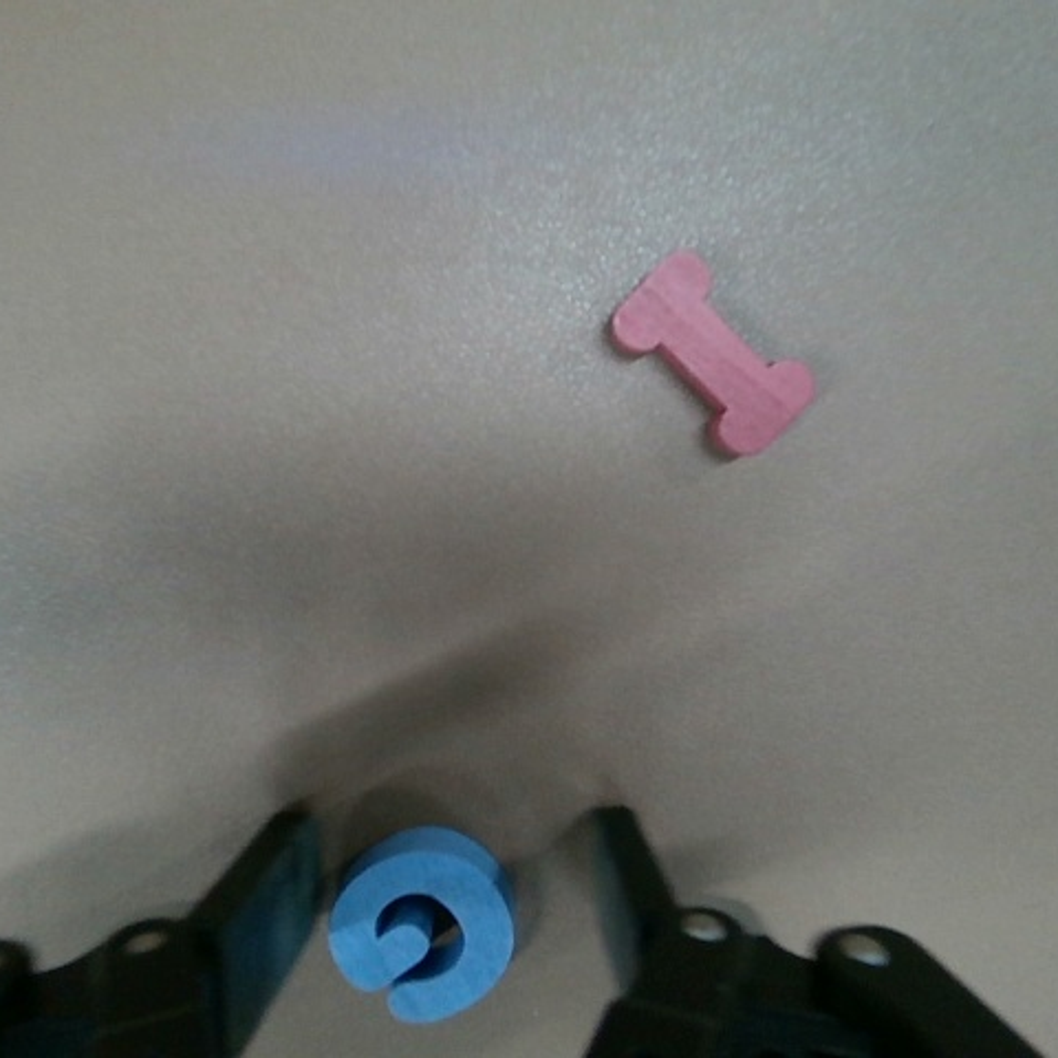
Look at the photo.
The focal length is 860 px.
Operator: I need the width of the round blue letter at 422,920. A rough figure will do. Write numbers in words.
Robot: three centimetres
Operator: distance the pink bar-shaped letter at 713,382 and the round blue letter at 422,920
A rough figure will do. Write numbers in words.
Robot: ten centimetres
